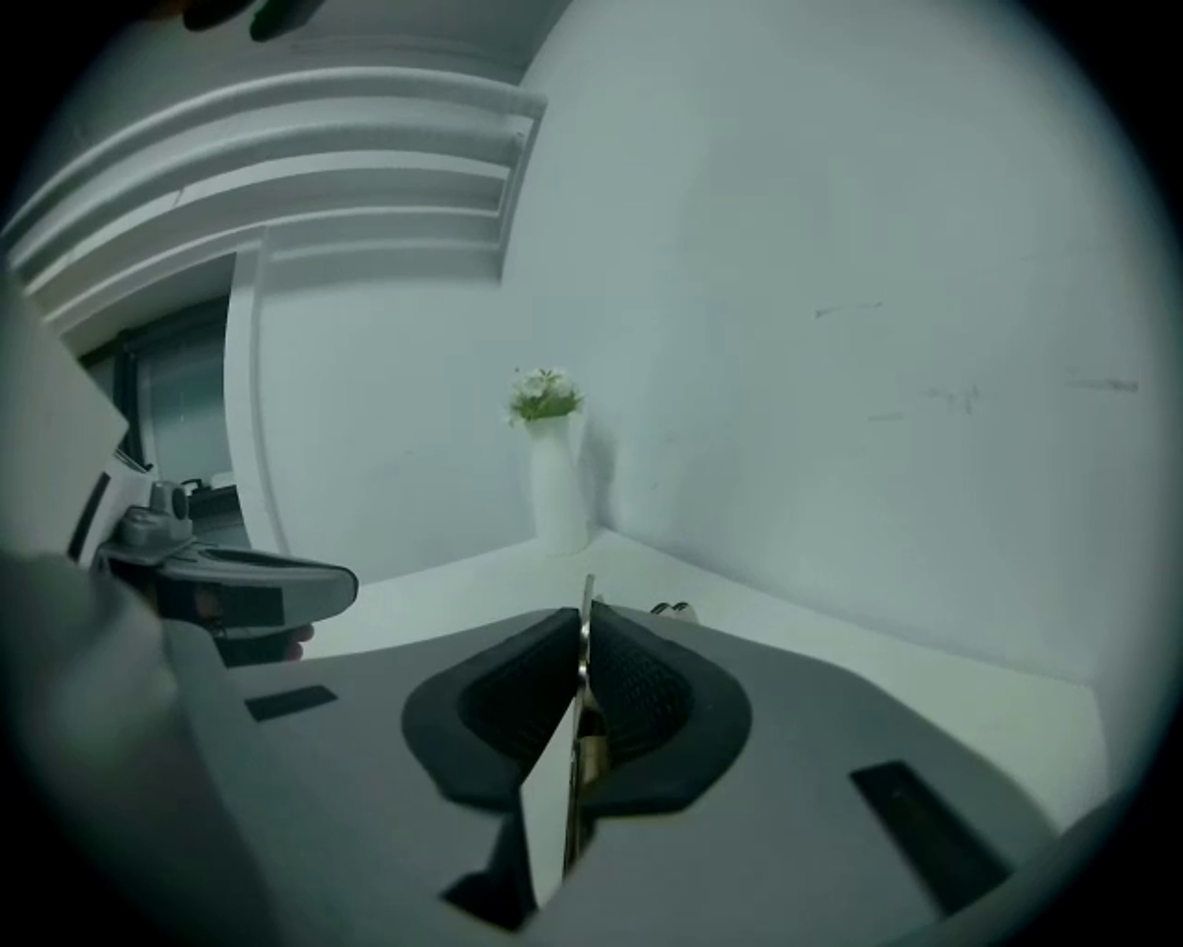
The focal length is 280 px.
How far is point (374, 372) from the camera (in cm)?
75.4
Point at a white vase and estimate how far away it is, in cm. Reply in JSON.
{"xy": [557, 498], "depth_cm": 44.9}
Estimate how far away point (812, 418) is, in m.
0.232
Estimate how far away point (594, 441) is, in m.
0.567
